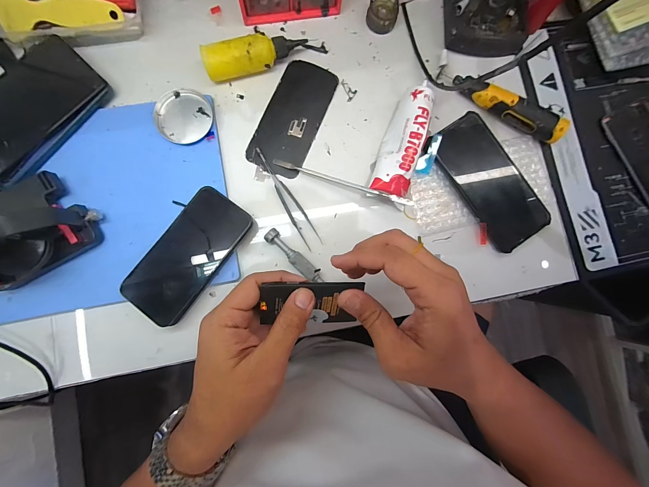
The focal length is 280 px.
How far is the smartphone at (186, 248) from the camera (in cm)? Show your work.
Edge pixels: (234, 203), (141, 313)
Physical size parallel to the image plane ≈ 15.4 cm
Size in the image = √((234 - 141)² + (313 - 203)²) = 144 px
Depth = focal length × physical size / size in the image = 280 × 15.4 / 144 = 29.9 cm
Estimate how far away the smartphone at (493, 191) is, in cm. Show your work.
Edge pixels: (448, 125), (528, 239)
Physical size parallel to the image plane ≈ 16.5 cm
Size in the image = √((528 - 448)² + (239 - 125)²) = 139 px
Depth = focal length × physical size / size in the image = 280 × 16.5 / 139 = 33.2 cm
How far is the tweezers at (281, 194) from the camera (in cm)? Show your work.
Edge pixels: (257, 147), (322, 244)
Physical size parallel to the image plane ≈ 13.7 cm
Size in the image = √((322 - 257)² + (244 - 147)²) = 117 px
Depth = focal length × physical size / size in the image = 280 × 13.7 / 117 = 32.8 cm
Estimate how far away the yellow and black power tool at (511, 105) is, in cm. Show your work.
Edge pixels: (453, 79), (563, 135)
Physical size parallel to the image plane ≈ 15.2 cm
Size in the image = √((563 - 453)² + (135 - 79)²) = 123 px
Depth = focal length × physical size / size in the image = 280 × 15.2 / 123 = 34.6 cm
